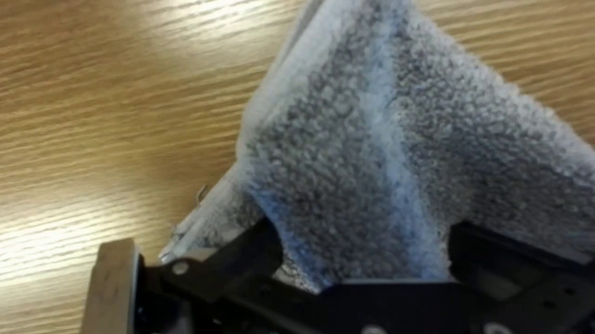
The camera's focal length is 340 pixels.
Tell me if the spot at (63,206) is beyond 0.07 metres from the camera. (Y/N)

Y.

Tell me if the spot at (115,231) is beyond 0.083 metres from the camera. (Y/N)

Y.

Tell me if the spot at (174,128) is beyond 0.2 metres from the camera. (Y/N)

N.

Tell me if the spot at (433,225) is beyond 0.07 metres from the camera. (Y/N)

Y.

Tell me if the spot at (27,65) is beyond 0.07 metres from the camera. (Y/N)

Y.

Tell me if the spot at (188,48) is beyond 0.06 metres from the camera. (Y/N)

Y.

